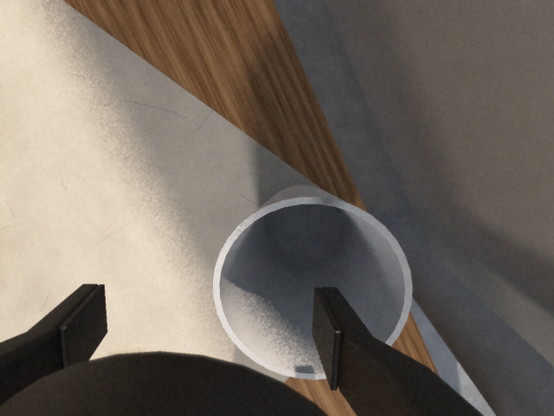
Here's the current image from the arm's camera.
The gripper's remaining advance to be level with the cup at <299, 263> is 145 millimetres.
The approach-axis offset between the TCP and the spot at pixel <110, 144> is 166 millimetres.
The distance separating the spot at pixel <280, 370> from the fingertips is 70 millimetres.
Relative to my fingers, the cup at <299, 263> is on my right.
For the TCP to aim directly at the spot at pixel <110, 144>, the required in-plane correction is 87 millimetres to the left and 48 millimetres up.
